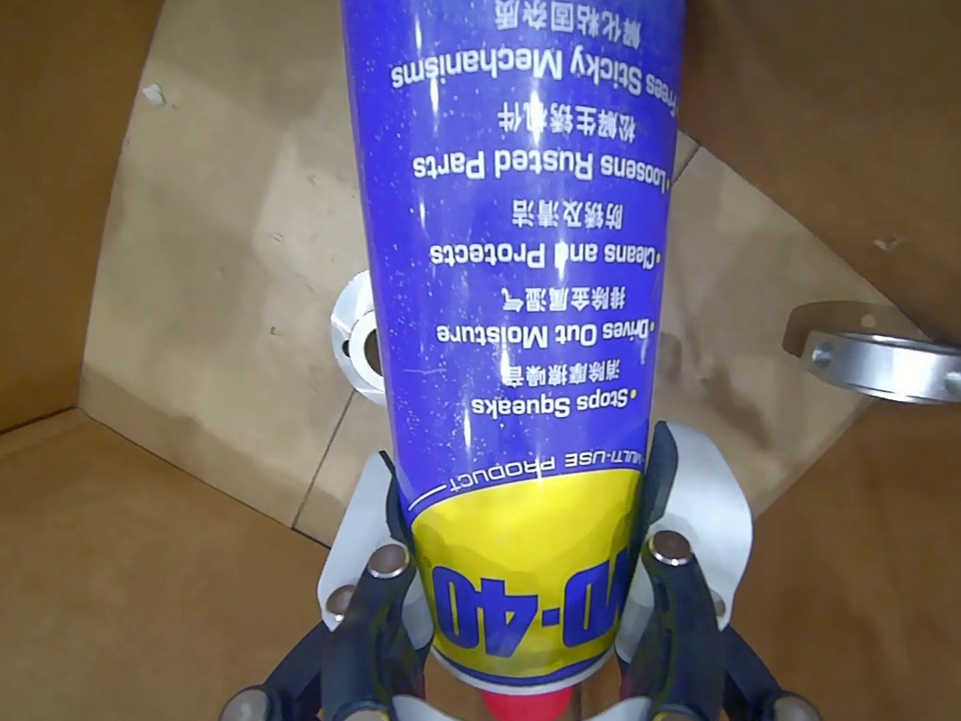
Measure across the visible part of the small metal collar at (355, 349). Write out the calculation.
Physical span ~ 4.1 cm
Endpoints: (347, 284), (361, 394)
Span in the image = sqrt((361 - 347)**2 + (394 - 284)**2) = 111 px
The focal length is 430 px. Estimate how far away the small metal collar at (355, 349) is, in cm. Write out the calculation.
Depth = focal length * physical span / span in the image = 430 * 4.1 / 111 = 15.9 cm
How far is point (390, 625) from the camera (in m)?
0.08
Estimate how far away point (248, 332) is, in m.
0.17
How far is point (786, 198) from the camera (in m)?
0.13
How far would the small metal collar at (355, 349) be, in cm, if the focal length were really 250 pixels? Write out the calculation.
Depth = focal length * physical span / span in the image = 250 * 4.1 / 111 = 9.2 cm
